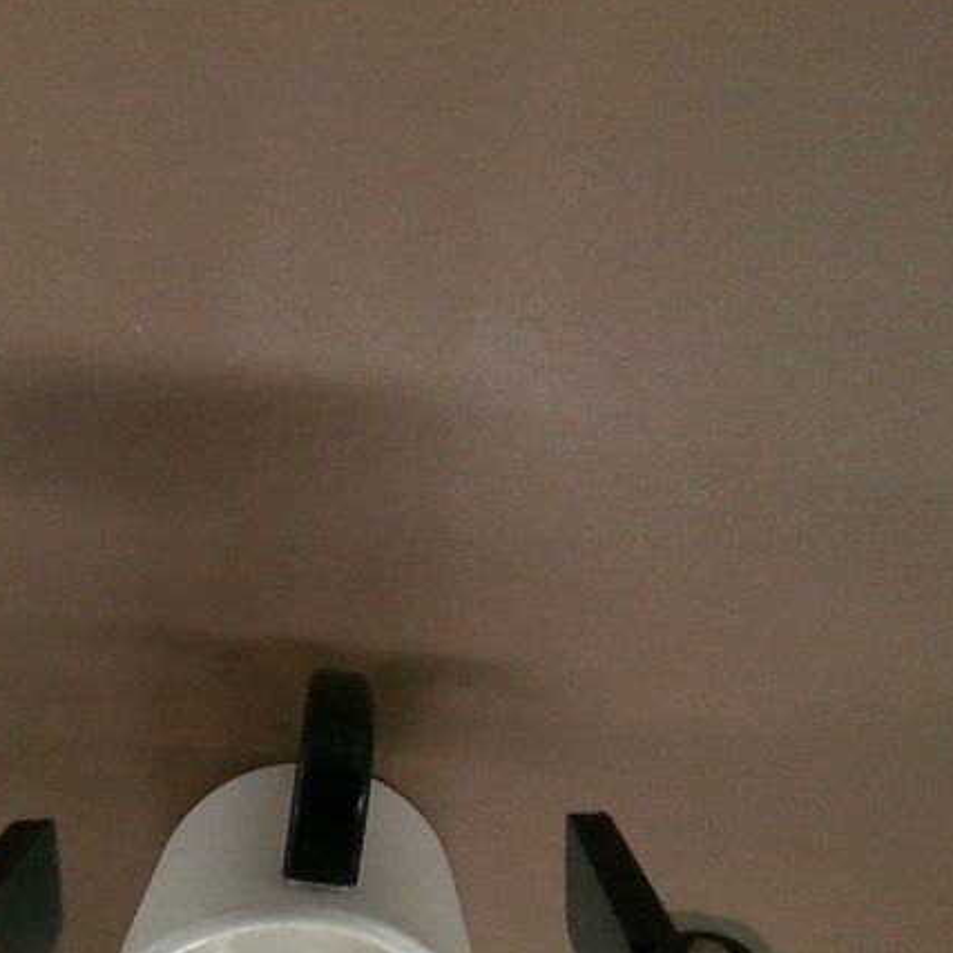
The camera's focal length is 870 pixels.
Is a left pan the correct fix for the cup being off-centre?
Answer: yes
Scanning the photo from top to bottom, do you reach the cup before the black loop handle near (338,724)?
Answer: no
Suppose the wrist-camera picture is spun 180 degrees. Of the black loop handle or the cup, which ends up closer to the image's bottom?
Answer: the black loop handle
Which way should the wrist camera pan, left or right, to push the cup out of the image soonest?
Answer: right
